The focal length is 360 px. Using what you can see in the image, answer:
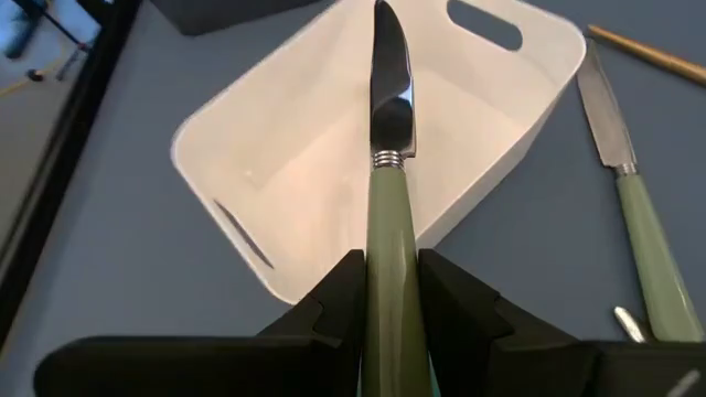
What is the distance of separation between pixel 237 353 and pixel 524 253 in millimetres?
212

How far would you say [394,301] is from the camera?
90 millimetres

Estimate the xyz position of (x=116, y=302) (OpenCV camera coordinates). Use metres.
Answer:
(-0.173, 0.072, 0.255)

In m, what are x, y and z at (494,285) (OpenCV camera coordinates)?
(0.081, 0.048, 0.209)

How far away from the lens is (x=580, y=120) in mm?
244

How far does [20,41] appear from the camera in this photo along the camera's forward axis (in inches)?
84.84

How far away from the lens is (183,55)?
0.365m

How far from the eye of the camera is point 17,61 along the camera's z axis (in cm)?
207.8

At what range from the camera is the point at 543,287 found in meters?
0.203

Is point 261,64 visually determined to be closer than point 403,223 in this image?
No

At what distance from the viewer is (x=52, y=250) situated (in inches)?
11.35

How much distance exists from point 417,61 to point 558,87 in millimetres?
128

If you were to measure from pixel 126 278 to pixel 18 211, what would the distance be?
12.5cm

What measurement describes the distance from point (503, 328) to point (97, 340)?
0.191 feet

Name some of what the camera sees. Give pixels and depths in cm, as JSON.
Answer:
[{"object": "green-handled knife", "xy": [388, 165], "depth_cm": 12.1}]

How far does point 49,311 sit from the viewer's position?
0.264m

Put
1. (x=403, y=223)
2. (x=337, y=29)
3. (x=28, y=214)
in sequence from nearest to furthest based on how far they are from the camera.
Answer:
(x=403, y=223)
(x=337, y=29)
(x=28, y=214)

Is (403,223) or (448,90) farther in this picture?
(448,90)
